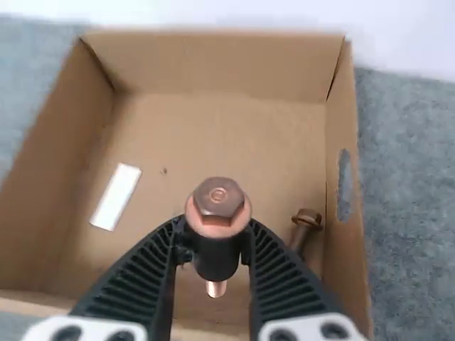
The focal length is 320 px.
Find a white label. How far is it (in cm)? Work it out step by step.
Pixel: (115, 197)
Opposite edges: (100, 227), (131, 165)
Apparent size = √((131 − 100)² + (227 − 165)²) = 69 px
Actual size ≈ 5.0 cm
Depth = focal length × actual size / apparent size = 320 × 5.0 / 69 = 23.2 cm
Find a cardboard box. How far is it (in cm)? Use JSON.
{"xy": [213, 135], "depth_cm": 25.8}
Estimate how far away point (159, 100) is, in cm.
27.4
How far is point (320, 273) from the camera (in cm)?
21.0
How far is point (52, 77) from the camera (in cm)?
29.1
